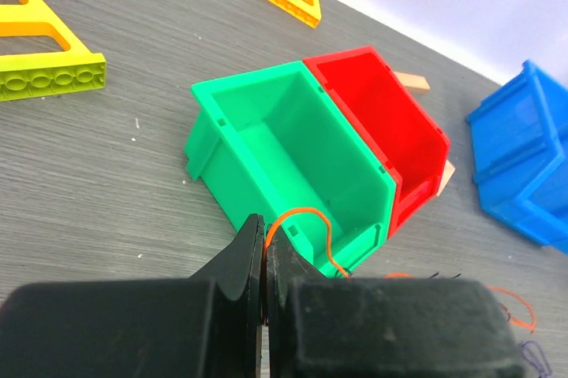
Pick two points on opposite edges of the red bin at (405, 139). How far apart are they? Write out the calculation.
Physical size ≈ 18.2 cm
Edges: (351, 49), (425, 202)
Size in pixels = sqrt((425 - 351)^2 + (202 - 49)^2) = 170 px
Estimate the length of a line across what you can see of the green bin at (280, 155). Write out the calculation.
Physical size ≈ 19.1 cm
Edges: (215, 79), (360, 262)
Size in pixels = sqrt((360 - 215)^2 + (262 - 79)^2) = 233 px
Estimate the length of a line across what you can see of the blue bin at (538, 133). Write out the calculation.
Physical size ≈ 26.9 cm
Edges: (528, 60), (550, 245)
Size in pixels = sqrt((550 - 528)^2 + (245 - 60)^2) = 186 px
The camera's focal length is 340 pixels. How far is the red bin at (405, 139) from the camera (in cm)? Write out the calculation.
Distance from the camera = focal length * physical size / size in pixels = 340 * 18.2 / 170 = 36.4 cm
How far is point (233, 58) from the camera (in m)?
0.390
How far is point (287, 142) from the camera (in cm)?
34.9
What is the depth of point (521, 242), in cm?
47.8
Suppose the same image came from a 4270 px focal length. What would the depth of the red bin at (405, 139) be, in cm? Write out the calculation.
Distance from the camera = focal length * physical size / size in pixels = 4270 * 18.2 / 170 = 457.1 cm
